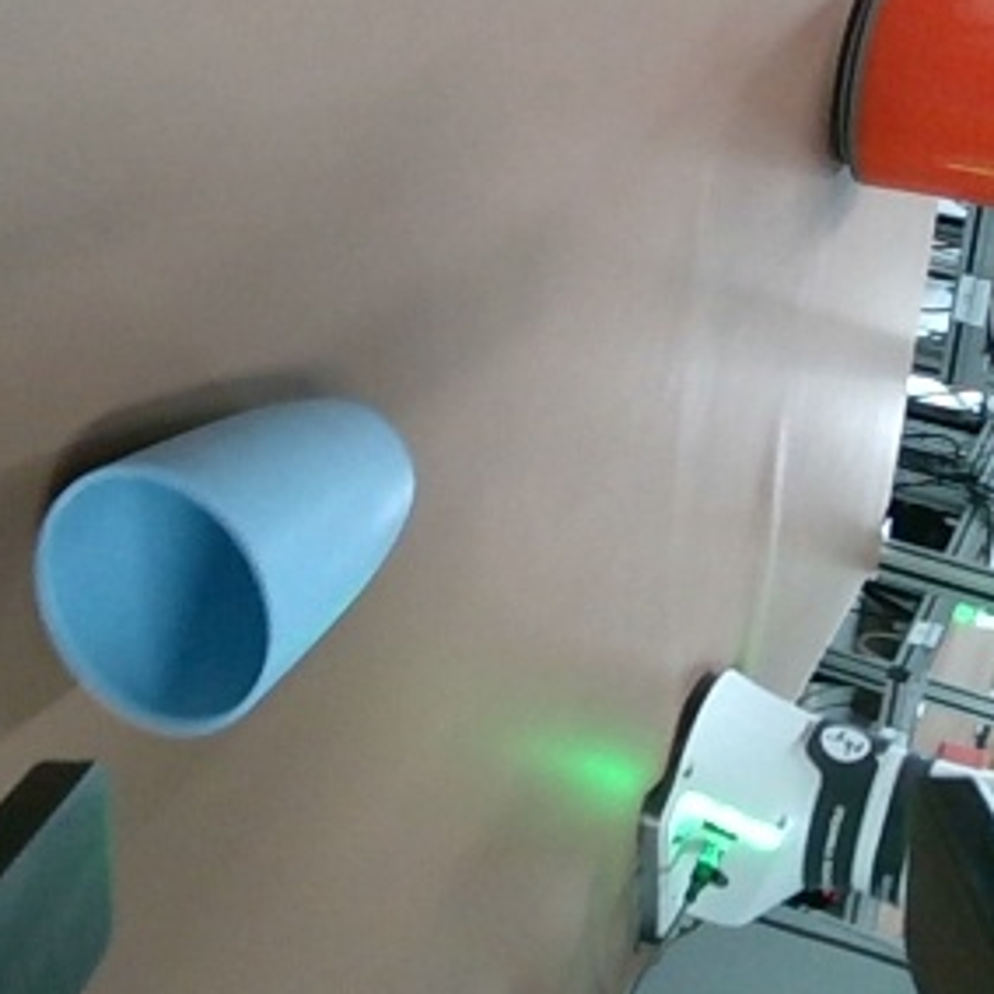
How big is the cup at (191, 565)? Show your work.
Real span: about 12.1 cm
Endpoints: (78, 679), (353, 404)
Apparent span = sqrt((353 - 78)^2 + (679 - 404)^2) = 389 px
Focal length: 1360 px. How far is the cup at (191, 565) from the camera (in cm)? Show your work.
Depth = focal length * real span / apparent span = 1360 * 12.1 / 389 = 42.3 cm
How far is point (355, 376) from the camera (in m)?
0.510
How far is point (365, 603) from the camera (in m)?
0.551
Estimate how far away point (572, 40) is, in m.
0.615
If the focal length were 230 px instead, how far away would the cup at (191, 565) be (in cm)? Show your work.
Depth = focal length * real span / apparent span = 230 * 12.1 / 389 = 7.2 cm
